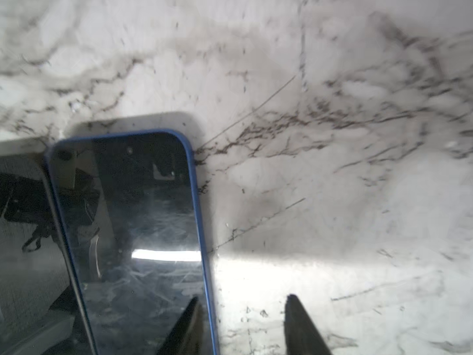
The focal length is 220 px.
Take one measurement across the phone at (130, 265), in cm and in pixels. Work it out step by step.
Real size ~ 7.4 cm
Endpoints: (73, 274), (206, 255)
Apparent size = sqrt((206 - 73)**2 + (274 - 255)**2) = 134 px
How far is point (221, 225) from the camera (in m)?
0.12
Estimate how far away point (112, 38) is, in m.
0.10
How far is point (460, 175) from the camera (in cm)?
10.5
